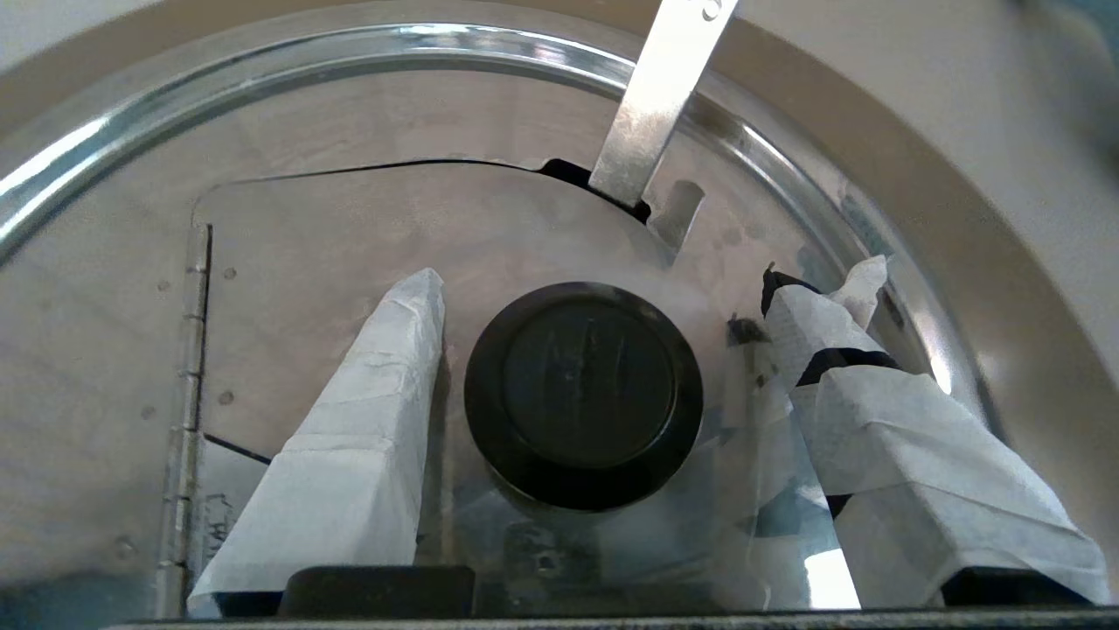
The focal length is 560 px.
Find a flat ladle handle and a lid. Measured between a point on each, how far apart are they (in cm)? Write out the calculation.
Flat ladle handle: at (660, 95), depth ≈ 13.2 cm
Lid: at (332, 235), depth ≈ 13.1 cm
Gap in the image plane ≈ 8.4 cm
Depth gap = 13.2 − 13.1 = 0.1 cm
Distance = √(gap in the image plane² + depth gap²) = √(8.4² + 0.1²) = 8.4 cm
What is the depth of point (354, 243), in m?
0.131
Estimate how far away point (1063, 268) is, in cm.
15.4
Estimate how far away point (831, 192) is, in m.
0.148
